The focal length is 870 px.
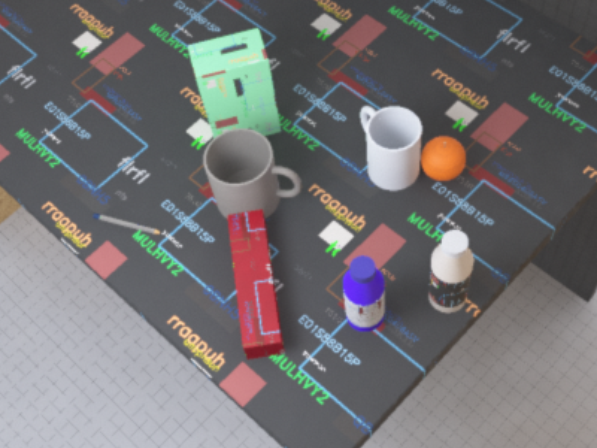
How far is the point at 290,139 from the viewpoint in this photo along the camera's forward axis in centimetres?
126.0

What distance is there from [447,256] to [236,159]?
35.7 cm

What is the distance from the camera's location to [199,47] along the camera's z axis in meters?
1.155

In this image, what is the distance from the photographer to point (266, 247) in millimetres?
1129

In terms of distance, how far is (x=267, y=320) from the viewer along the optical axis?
1.076m

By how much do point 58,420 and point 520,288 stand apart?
39.94 inches

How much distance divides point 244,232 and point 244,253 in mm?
31

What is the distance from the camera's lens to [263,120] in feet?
4.056

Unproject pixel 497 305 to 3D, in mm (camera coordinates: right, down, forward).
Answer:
(427, 174, 1845)

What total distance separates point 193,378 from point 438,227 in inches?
33.07

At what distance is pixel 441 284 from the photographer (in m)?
1.041

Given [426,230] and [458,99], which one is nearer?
[426,230]

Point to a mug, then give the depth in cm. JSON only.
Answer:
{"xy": [391, 136], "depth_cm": 120.9}

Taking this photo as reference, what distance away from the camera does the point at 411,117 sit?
1155 mm

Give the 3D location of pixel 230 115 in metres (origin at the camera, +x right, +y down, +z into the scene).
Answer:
(-0.094, -0.149, 1.211)

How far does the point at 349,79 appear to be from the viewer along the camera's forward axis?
4.284 ft

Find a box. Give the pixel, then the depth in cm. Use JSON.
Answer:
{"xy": [236, 82], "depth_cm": 115.7}
